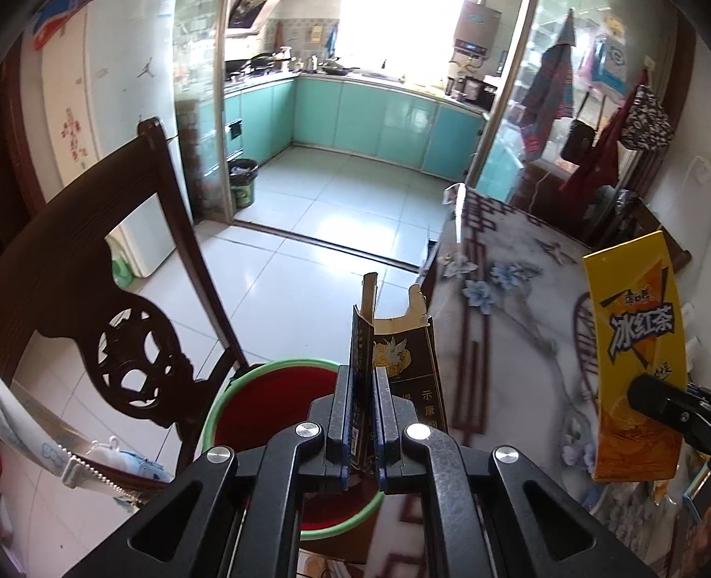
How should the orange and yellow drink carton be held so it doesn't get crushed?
Gently by its sides, keeping it upright

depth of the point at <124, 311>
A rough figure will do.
approx. 304 mm

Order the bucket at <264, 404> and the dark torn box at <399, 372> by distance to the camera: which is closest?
the dark torn box

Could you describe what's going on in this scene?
A gripper is holding a torn, dark cardboard box above a red bin with a green rim, between a carved wooden chair and a table with a floral cover. An orange and yellow drink carton is held by another gripper at the right. Beyond a glass sliding door is a bright kitchen with turquoise cabinets and a white tiled floor.

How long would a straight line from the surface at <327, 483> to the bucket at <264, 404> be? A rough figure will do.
approx. 385 mm

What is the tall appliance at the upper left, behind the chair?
A white refrigerator

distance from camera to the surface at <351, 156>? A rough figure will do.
approx. 2570 mm

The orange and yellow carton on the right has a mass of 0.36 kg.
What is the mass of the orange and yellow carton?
0.36 kg

